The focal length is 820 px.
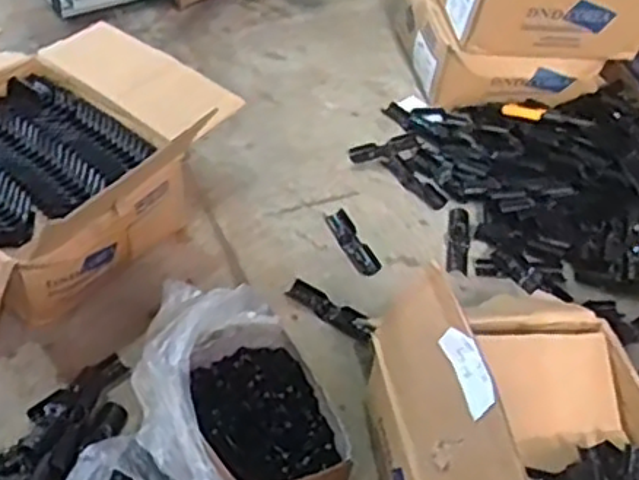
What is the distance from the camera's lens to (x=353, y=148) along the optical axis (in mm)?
1342

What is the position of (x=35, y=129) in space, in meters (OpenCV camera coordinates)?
(-0.398, -0.154, 1.138)

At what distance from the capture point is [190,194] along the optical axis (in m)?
1.259

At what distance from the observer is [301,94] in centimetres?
143.6

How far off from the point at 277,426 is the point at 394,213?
0.427 m

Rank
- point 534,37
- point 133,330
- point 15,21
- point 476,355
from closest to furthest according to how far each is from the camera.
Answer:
1. point 476,355
2. point 133,330
3. point 534,37
4. point 15,21

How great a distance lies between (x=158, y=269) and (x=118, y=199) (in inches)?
5.76

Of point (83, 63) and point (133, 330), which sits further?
point (83, 63)

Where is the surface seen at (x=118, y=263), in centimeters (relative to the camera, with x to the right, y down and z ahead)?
(-26.7, 3.2, 107.7)

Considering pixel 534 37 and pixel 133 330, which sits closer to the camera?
pixel 133 330

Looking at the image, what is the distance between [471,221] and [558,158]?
175 mm

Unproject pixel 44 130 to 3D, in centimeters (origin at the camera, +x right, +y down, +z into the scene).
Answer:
(-38.5, -15.2, 113.7)

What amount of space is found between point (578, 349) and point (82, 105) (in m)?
0.742

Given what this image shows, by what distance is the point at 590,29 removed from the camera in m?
1.334

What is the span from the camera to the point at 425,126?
1.381 meters

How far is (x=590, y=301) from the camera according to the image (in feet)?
3.760

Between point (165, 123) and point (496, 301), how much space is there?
51.3 cm

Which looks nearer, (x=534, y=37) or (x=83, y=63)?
(x=83, y=63)

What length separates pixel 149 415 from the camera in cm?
86.4

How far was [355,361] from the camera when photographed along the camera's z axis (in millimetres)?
1055

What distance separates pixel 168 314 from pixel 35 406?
0.191 meters

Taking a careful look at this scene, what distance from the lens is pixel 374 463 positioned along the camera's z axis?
0.940 metres

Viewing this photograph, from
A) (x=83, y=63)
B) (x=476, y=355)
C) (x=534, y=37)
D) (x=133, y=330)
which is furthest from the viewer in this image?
(x=534, y=37)
